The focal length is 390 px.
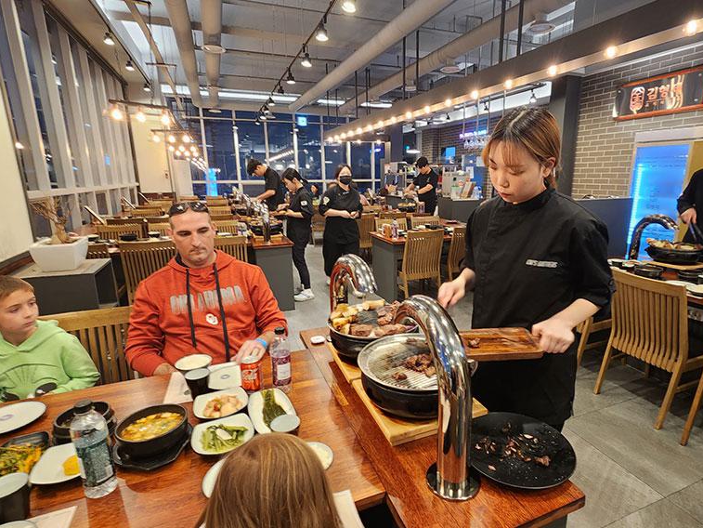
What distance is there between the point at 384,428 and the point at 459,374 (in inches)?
13.7

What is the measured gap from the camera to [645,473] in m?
2.00

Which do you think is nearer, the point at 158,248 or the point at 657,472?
the point at 657,472

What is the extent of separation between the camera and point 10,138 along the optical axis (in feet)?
10.0

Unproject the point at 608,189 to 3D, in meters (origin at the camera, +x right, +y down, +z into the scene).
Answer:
(4.17, -1.21, 5.99)

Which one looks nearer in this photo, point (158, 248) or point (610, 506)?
point (610, 506)

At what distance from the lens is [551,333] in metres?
1.00

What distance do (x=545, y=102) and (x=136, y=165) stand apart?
1039 cm

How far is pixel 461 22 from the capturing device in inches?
271

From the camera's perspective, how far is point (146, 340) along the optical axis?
73.1 inches

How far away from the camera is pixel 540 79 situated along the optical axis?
3.71 m

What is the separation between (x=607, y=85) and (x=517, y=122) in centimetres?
632

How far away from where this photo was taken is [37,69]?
5312 mm

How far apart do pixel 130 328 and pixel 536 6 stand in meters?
5.12

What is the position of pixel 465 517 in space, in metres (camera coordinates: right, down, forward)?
(0.25, 0.54, 0.82)

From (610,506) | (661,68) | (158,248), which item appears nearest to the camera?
(610,506)

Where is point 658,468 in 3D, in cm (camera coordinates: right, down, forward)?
(170, 113, 202)

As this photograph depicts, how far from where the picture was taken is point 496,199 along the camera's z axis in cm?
149

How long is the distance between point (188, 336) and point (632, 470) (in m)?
2.45

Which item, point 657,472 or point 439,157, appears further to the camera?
point 439,157

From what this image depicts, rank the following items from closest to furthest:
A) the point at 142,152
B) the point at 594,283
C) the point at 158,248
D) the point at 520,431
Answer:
the point at 520,431
the point at 594,283
the point at 158,248
the point at 142,152

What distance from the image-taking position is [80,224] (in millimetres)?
5898

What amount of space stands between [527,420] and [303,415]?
2.21ft
